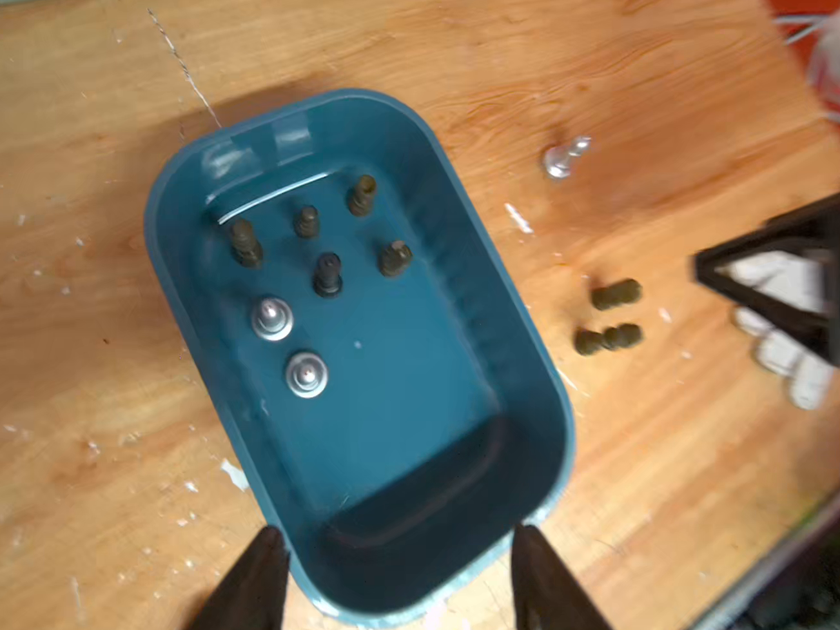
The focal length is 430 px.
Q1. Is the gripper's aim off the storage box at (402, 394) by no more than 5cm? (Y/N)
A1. N

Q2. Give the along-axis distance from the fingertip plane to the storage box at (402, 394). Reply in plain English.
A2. Along the gripper's pointing direction, the storage box at (402, 394) lies ahead of the fingertips by 16.6cm.

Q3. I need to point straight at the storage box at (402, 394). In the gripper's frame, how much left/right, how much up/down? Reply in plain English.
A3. To center the storage box at (402, 394) on the tool axis, the gripper moves 0.7cm to the right and 9.3cm down.

